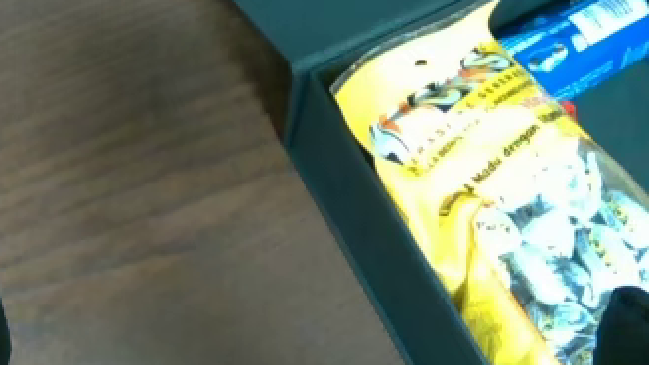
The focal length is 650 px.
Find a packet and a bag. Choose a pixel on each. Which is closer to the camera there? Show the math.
Packet: at (584, 38), depth ≈ 30.0 cm
Bag: at (530, 209), depth ≈ 23.3 cm
Compare the depths: 23.3 < 30.0
Answer: bag
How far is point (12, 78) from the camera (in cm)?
31.4
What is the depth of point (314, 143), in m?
0.271
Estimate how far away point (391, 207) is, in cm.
21.9
